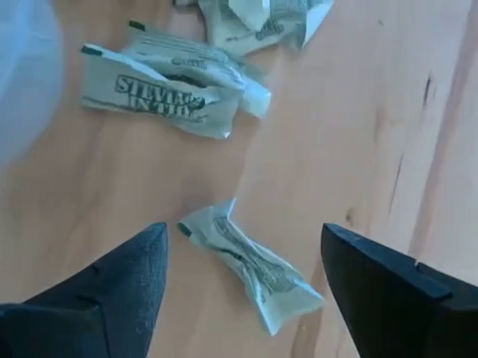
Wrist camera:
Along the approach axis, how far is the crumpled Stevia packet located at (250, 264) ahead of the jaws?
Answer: Around 1.7 cm.
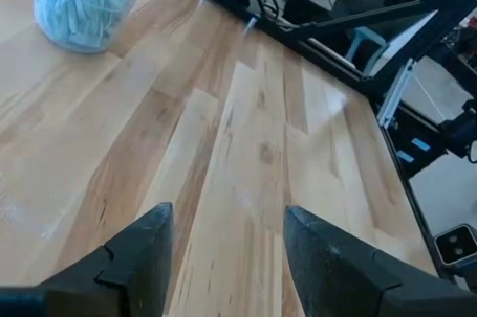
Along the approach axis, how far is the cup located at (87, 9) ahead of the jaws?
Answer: Around 24.8 cm.
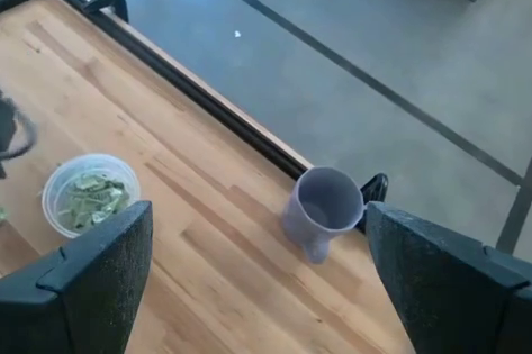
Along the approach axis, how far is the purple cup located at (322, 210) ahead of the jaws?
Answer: Around 35.3 cm.
